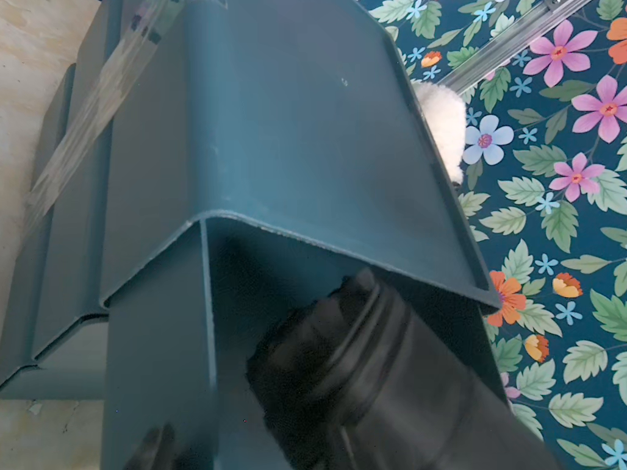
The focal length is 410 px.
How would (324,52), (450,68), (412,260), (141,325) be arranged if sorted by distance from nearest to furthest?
(141,325) < (412,260) < (324,52) < (450,68)

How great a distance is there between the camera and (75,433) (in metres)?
0.24

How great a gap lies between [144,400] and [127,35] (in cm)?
16.2

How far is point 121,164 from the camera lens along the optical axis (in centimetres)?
15.1

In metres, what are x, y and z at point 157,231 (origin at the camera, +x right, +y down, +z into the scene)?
(-0.047, -0.001, 0.117)

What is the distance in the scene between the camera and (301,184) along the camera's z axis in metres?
0.14

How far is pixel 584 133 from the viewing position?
2.329 ft

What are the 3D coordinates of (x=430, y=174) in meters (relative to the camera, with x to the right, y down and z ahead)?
(0.064, -0.032, 0.242)

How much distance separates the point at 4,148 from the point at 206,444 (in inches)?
12.06

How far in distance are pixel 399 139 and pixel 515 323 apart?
2.058ft

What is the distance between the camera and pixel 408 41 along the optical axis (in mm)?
709

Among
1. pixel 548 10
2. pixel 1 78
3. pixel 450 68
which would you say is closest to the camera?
pixel 1 78

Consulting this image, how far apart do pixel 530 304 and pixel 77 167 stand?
2.423 ft

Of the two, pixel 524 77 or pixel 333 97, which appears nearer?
pixel 333 97

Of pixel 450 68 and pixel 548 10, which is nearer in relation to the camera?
pixel 548 10

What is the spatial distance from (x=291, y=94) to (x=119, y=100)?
0.08 m

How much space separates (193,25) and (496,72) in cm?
79.5

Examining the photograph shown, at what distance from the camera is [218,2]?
0.490 feet

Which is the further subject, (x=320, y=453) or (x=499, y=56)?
(x=499, y=56)

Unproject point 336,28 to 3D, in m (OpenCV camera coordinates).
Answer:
(0.012, -0.110, 0.232)

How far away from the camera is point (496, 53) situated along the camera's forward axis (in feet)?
2.55

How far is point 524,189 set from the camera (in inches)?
29.94

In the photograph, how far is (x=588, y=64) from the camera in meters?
0.71
